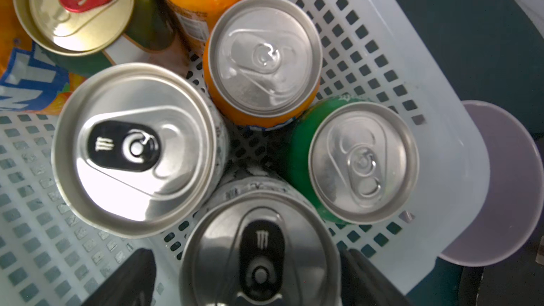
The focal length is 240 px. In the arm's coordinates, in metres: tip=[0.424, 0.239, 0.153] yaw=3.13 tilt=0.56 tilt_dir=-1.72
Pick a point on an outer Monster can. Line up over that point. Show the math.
Outer Monster can: at (259, 273)
Spot straight below the gripper: (242, 264)
Error right in the image ≈ 0.004 m
Error up in the image ≈ 0.004 m
Image right, in the arm's axes = (cos(yaw), sin(yaw)) = (cos(3.13), sin(3.13)) = (-1.000, 0.012)
Image up, in the arm's axes = (-sin(yaw), cos(yaw)) = (-0.012, -1.000)
Move = error right * image right + error up * image up = 0.004 * (-1.000, 0.012) + 0.004 * (-0.012, -1.000) = (-0.004, -0.004) m
New position = tip + move = (0.424, 0.239) + (-0.004, -0.004) = (0.420, 0.235) m
Distance to move = sqrt((-0.004)^2 + (-0.004)^2) = 0.006 m
Lined up to begin with (within 0.02 m)? 0.006 < 0.02, so yes
